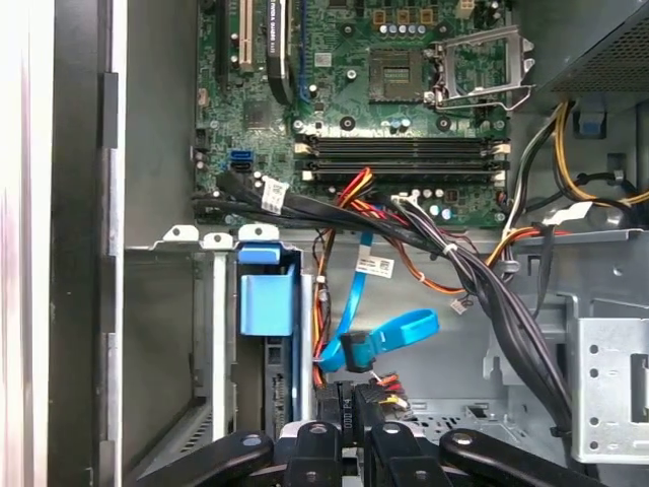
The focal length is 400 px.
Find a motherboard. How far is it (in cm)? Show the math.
Location: (316, 91)
Edges: (197, 114), (506, 114)
Apparent span = 506 − 197 = 309 px
Actual span ≈ 24.3 cm
Distance = focal length × actual span ÷ apparent span = 400 × 24.3 ÷ 309 = 31.5 cm
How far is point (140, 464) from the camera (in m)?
0.211
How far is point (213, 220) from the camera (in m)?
0.317
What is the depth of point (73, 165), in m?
0.160
